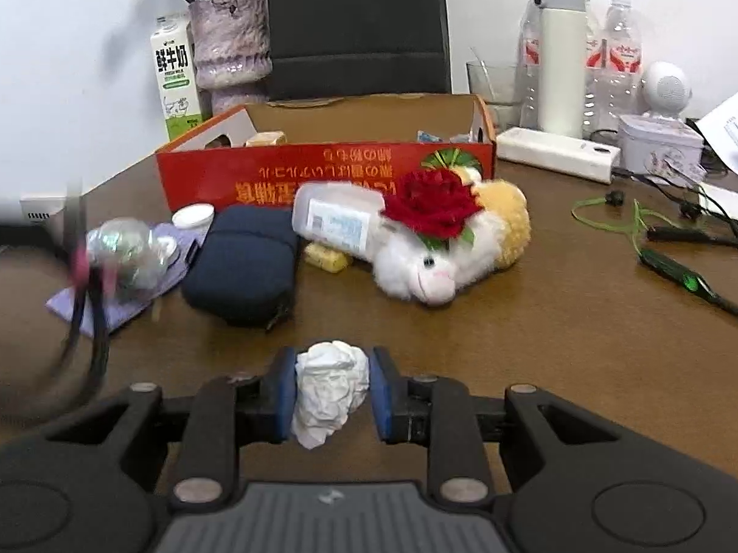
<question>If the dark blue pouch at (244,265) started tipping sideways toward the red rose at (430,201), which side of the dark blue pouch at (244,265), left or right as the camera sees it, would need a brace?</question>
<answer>right</answer>
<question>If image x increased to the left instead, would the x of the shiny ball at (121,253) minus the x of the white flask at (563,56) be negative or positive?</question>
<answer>positive</answer>
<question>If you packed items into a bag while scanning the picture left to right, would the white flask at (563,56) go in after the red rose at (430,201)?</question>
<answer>yes</answer>
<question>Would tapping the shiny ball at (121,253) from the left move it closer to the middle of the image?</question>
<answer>yes</answer>
